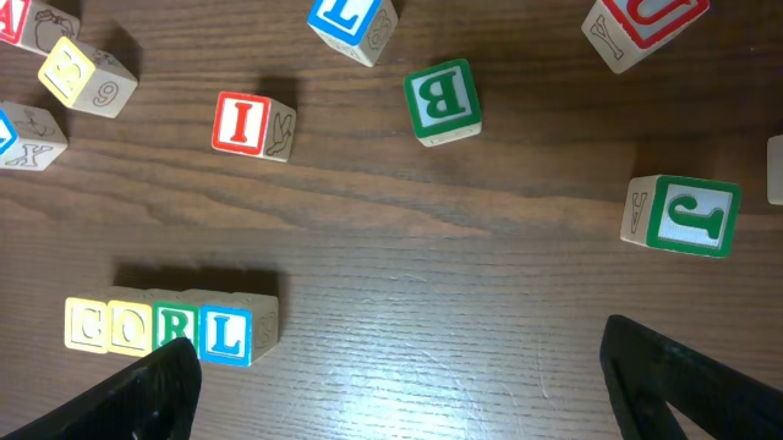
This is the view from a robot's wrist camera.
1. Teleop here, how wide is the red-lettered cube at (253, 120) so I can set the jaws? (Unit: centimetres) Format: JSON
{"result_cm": 4.0}
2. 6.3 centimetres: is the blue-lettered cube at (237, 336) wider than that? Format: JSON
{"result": false}
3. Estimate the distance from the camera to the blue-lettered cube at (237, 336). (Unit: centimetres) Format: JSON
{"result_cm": 20.4}
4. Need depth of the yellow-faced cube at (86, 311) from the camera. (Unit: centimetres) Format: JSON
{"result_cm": 22.5}
